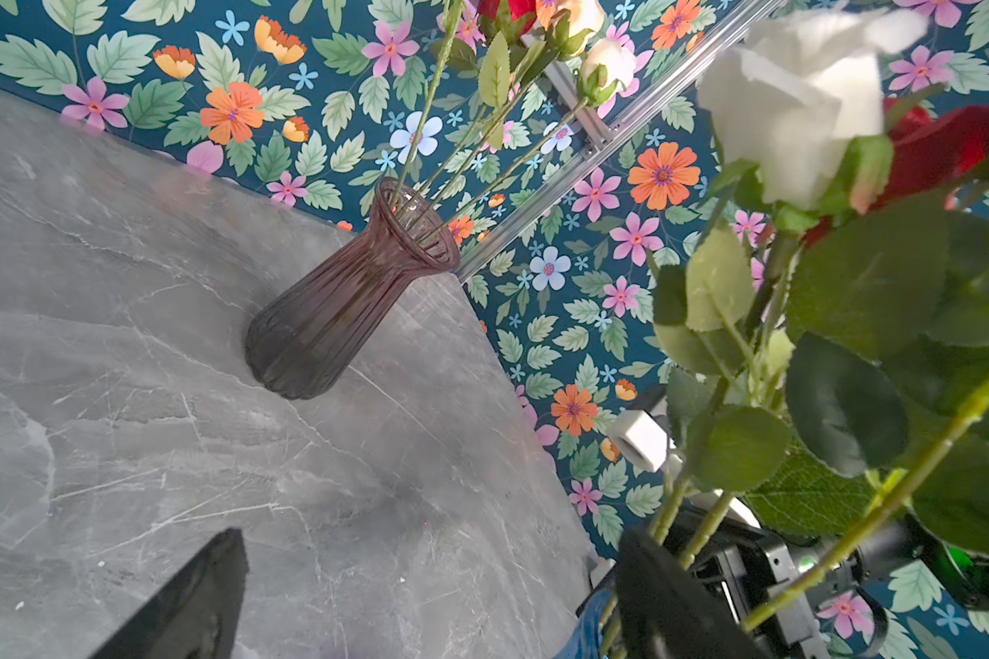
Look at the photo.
> Sideways distance, fingertips to the white rose at (800,93)?
right by 10.3 centimetres
> What is the distance between the camera and the white rose at (800,93)?
about 13.1 centimetres
